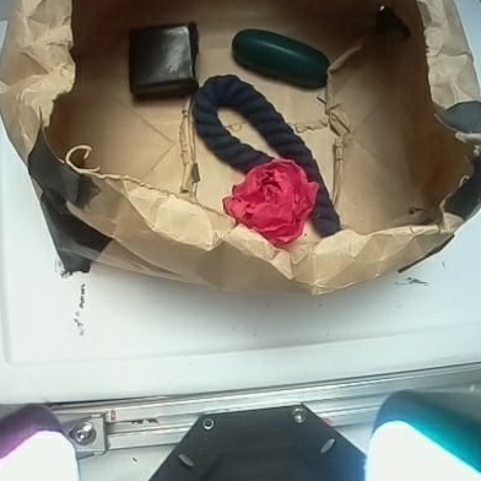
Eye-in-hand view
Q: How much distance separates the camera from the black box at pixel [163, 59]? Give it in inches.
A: about 10.6 inches
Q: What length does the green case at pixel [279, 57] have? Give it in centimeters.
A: about 7.0 centimeters
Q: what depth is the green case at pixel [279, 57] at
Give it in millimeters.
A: about 274 millimeters
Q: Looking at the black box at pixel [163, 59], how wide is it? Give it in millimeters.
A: about 45 millimeters
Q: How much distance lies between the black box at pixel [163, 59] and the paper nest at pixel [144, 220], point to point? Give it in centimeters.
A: about 16.0 centimeters
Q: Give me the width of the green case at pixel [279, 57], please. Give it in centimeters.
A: about 2.9 centimeters
